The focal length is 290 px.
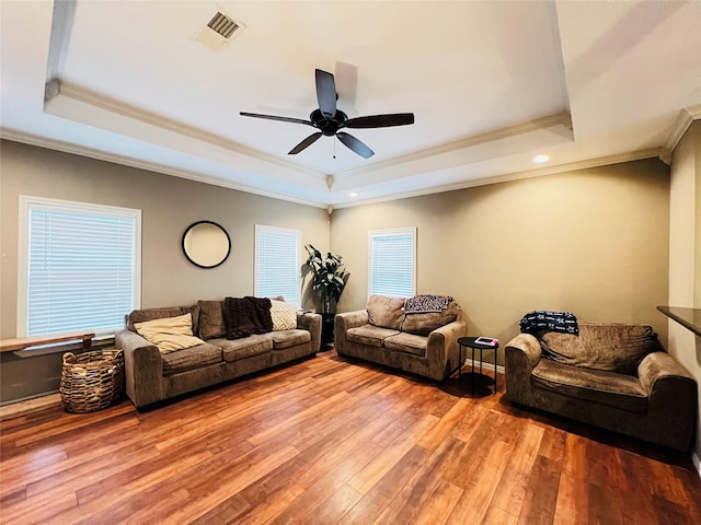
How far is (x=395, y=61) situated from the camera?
7.08ft

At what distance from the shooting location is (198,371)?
325 cm

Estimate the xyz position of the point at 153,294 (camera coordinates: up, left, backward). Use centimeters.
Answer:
(-42, 256, -382)

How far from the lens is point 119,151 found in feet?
10.9

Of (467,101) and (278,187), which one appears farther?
(278,187)

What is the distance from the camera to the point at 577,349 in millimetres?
3082

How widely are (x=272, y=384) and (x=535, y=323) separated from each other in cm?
323

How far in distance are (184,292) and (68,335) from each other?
126cm

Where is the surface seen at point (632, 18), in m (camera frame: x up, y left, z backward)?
(1.19, -1.37, -1.42)

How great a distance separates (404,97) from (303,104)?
0.93m

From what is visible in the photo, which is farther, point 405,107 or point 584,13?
point 405,107

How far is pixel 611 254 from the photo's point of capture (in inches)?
131

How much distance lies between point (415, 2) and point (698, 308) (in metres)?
2.95

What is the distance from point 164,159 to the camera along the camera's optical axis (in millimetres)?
3529

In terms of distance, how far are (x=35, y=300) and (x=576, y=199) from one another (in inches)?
241

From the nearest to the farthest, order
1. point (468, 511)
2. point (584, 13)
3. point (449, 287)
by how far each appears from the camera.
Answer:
point (584, 13)
point (468, 511)
point (449, 287)

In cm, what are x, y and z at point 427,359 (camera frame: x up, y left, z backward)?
(-120, -96, -364)

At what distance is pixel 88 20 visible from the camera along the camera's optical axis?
5.91ft

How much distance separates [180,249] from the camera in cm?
406

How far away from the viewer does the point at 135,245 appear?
3.67 metres

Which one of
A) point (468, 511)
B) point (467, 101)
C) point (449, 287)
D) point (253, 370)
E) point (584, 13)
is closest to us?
point (584, 13)

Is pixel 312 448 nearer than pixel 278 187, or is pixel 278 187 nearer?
pixel 312 448

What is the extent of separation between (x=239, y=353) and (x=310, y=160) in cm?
280
